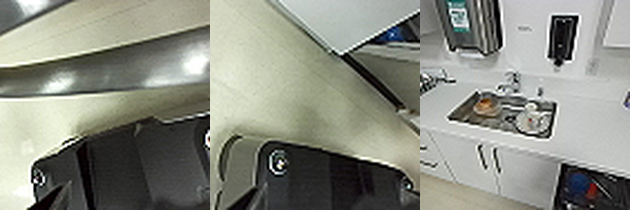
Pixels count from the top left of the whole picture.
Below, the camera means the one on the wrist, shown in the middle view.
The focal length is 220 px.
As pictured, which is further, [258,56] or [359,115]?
[359,115]

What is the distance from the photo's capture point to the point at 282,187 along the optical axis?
0.500m

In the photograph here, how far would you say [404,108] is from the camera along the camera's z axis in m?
1.558

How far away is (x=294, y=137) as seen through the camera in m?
0.930

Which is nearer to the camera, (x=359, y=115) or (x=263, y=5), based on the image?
(x=263, y=5)

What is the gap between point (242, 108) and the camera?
80.7cm

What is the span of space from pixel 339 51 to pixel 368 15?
0.244 meters

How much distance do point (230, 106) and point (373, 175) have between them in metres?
0.555

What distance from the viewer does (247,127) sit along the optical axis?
802mm

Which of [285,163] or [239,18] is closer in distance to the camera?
[285,163]

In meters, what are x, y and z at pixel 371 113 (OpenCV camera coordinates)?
(0.336, 0.051, 1.342)

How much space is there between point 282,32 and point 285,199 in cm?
79.0

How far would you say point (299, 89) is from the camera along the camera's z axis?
1.014 metres

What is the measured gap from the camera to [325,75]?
116.2cm

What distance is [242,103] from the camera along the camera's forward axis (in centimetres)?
81.2

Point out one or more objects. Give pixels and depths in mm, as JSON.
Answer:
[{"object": "grey lowered dishwasher door", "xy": [354, 15], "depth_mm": 903}]

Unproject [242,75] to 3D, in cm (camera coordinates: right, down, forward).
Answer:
(-29.0, -11.9, 84.0)

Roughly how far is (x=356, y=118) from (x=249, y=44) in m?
0.701
